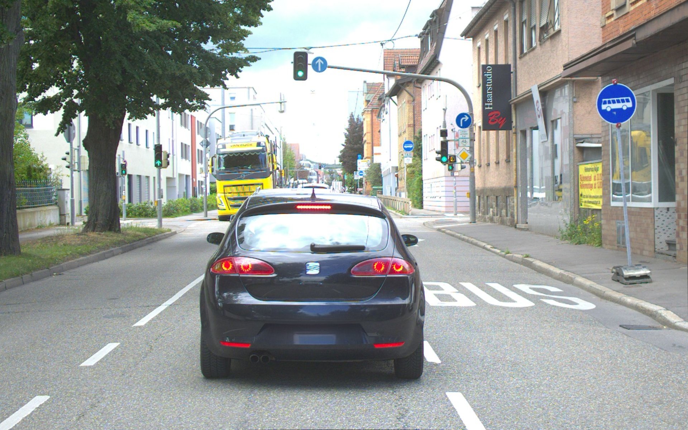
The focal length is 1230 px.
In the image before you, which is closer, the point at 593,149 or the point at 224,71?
the point at 593,149

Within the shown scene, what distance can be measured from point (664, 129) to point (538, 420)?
1465 cm

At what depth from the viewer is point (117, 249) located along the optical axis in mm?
29381

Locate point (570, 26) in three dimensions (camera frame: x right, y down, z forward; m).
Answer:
(5.86, -4.68, 31.47)

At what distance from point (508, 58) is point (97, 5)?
48.4ft

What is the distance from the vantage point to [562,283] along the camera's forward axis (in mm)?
19928

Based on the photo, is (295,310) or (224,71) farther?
(224,71)

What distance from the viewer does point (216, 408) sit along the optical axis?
8.55 m

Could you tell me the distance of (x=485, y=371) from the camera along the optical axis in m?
10.2

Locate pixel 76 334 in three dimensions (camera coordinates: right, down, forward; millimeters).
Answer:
(-2878, 1330, 13306)

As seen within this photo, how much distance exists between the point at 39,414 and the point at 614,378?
14.9 ft

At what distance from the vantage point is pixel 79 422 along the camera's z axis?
324 inches

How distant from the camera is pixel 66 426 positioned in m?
8.10

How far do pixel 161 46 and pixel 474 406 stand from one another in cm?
2521

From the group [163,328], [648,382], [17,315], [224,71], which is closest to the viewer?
[648,382]

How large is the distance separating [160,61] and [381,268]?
24.0 metres

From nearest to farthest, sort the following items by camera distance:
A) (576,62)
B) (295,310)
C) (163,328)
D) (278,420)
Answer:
(278,420), (295,310), (163,328), (576,62)

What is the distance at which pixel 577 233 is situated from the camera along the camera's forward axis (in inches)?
1163

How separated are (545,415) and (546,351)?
329 centimetres

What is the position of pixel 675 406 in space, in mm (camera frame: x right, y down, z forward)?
(2375, 1383, 8741)

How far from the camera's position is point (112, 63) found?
31449 millimetres

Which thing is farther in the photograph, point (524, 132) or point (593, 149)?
point (524, 132)

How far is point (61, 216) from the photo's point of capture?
148 ft
